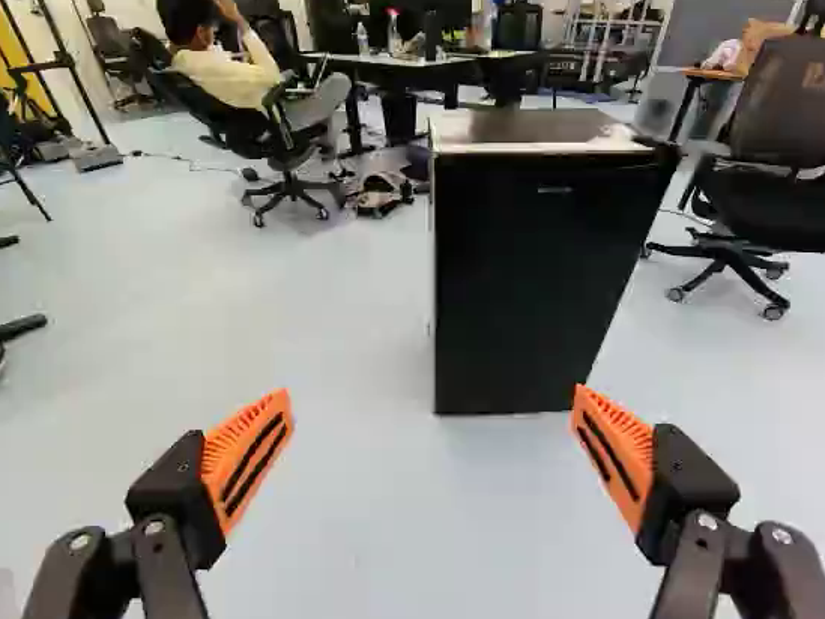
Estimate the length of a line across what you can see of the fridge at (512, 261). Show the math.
True size ≈ 46.6 cm
Endpoints: (434, 260), (637, 263)
Size in the image = √((637 - 434)² + (263 - 260)²) = 203 px
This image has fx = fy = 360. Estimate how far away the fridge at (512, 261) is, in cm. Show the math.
Distance = focal length × true size / size in the image = 360 × 46.6 / 203 = 82.6 cm
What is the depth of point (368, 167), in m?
3.089
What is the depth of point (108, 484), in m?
0.983
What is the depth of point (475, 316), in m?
0.901
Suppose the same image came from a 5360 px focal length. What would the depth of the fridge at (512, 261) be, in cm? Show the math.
Distance = focal length × true size / size in the image = 5360 × 46.6 / 203 = 1230.4 cm
